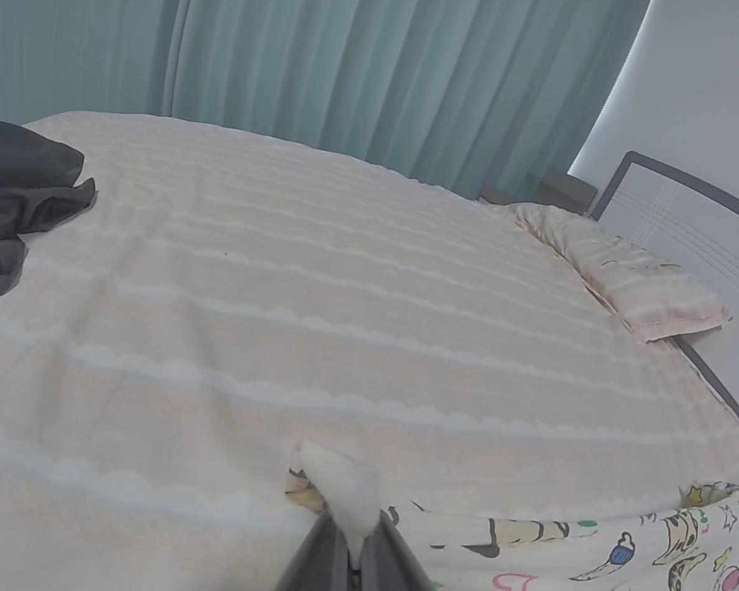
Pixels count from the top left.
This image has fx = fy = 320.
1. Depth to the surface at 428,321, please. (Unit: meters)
0.32
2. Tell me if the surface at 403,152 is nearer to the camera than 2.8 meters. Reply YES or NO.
YES
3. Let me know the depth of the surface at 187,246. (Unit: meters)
0.29
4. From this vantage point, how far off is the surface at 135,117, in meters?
0.78
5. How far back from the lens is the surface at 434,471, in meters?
0.18
